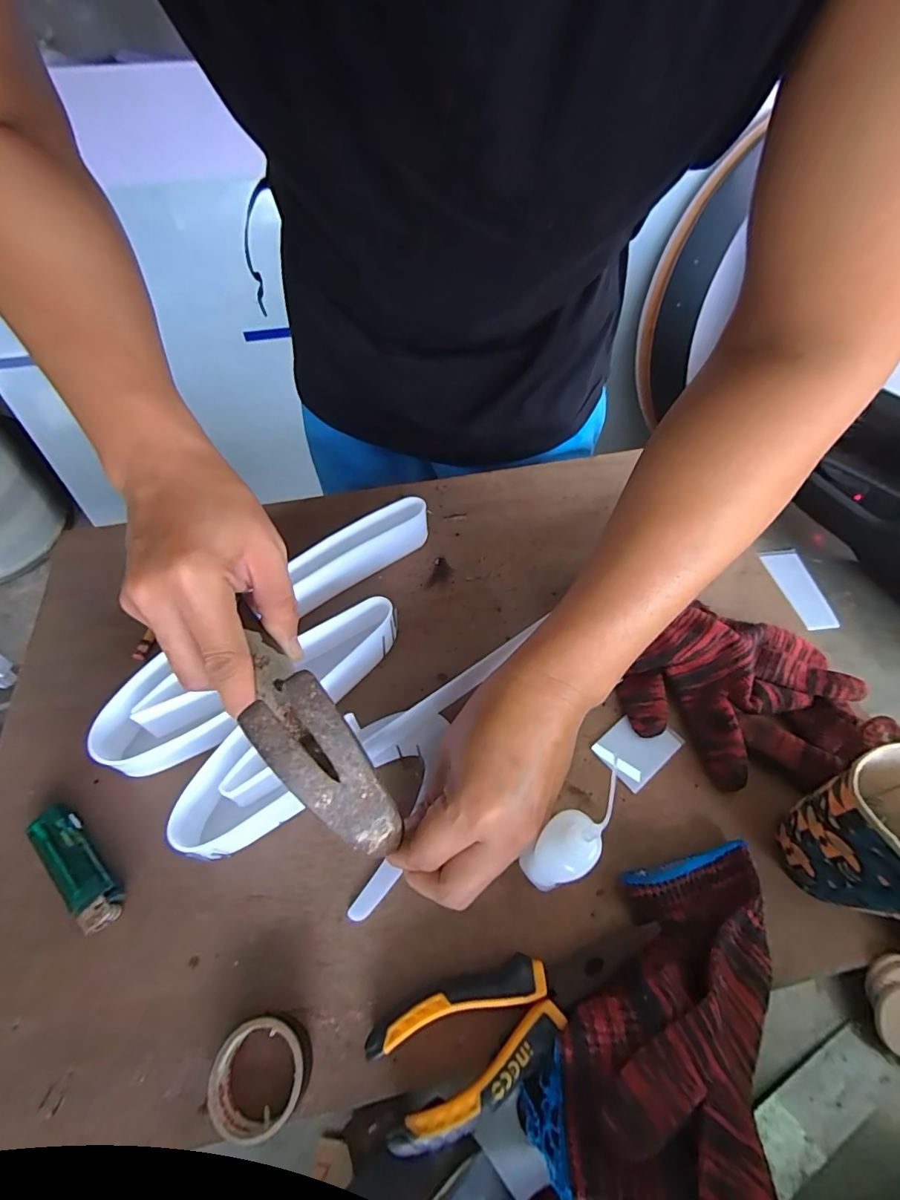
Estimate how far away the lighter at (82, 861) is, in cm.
28.7
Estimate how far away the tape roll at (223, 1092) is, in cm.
23.9
